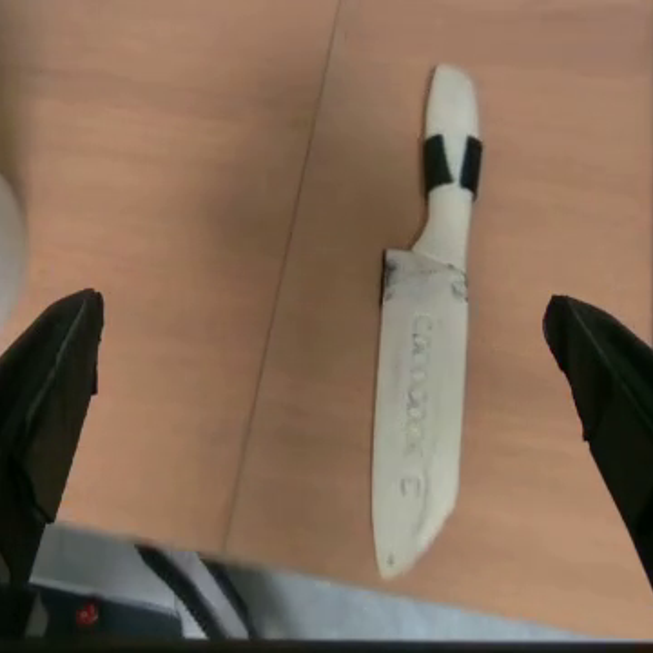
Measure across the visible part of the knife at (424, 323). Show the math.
Physical span ≈ 25.9 cm
Edge pixels: (407, 568), (442, 65)
Apparent span = √((442 − 407)² + (568 − 65)²) = 504 px
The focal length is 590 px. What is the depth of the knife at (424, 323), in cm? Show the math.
Depth = focal length × physical span / apparent span = 590 × 25.9 / 504 = 30.3 cm
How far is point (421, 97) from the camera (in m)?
0.338
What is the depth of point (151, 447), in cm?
28.8
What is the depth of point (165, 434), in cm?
29.0
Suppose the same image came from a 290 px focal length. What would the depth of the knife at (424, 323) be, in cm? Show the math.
Depth = focal length × physical span / apparent span = 290 × 25.9 / 504 = 14.9 cm
